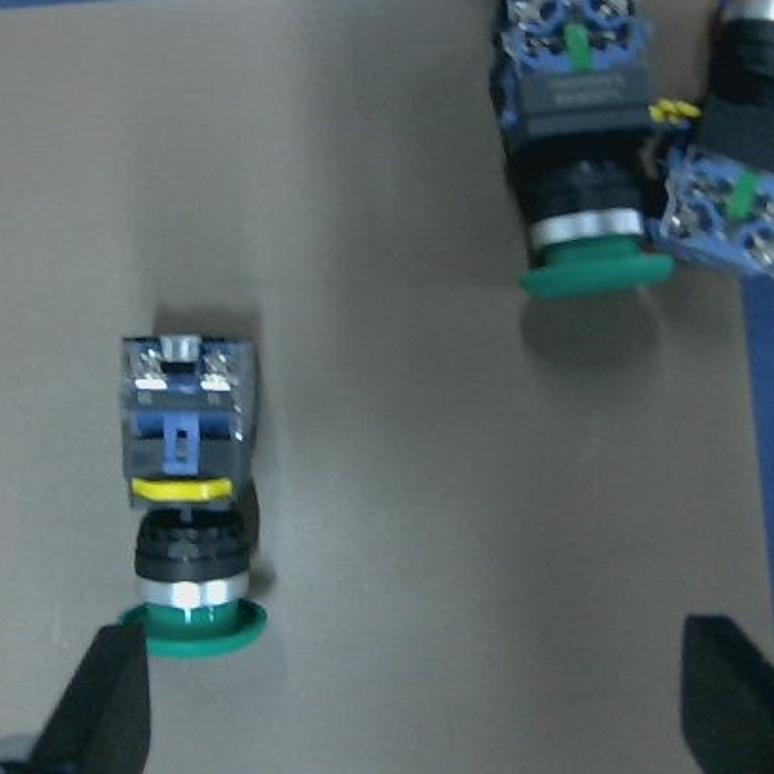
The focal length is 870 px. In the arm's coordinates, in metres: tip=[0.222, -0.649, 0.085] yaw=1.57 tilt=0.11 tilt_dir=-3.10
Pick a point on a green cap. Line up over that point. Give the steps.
Green cap: at (591, 265)
Going straight down, the gripper lands at: (385, 529)
Offset right in the picture ≈ 0.053 m
Offset up in the picture ≈ 0.072 m
Picture right, in the arm's axes = (cos(yaw), sin(yaw)) = (cos(1.57), sin(1.57)) = (0.001, 1.000)
Picture up, in the arm's axes = (-sin(yaw), cos(yaw)) = (-1.000, 0.001)
Move = offset right × picture right + offset up × picture up = 0.053 × (0.001, 1.000) + 0.072 × (-1.000, 0.001) = (-0.072, 0.053) m
Goal = tip + move = (0.222, -0.649) + (-0.072, 0.053) = (0.150, -0.596) m
Length of the move = √((-0.072)² + 0.053²) = 0.089 m
Lined up already (within 0.02 m)? 0.089 ≥ 0.02, so no
